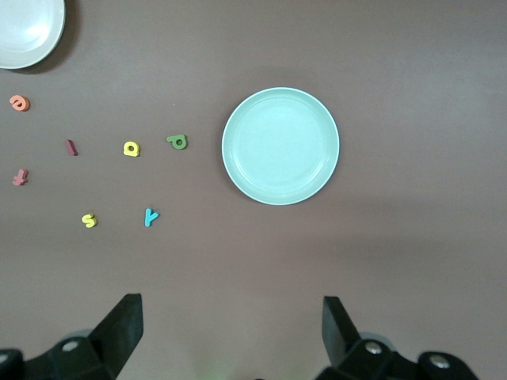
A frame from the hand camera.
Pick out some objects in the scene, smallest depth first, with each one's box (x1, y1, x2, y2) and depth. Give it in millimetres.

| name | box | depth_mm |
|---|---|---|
| white plate | [0, 0, 65, 69] | 503 |
| turquoise plate | [222, 88, 339, 205] | 539 |
| pink letter | [66, 139, 78, 156] | 541 |
| yellow letter | [124, 142, 140, 157] | 547 |
| pink letter | [13, 169, 28, 186] | 556 |
| blue letter | [145, 208, 159, 227] | 570 |
| yellow letter | [82, 213, 97, 228] | 571 |

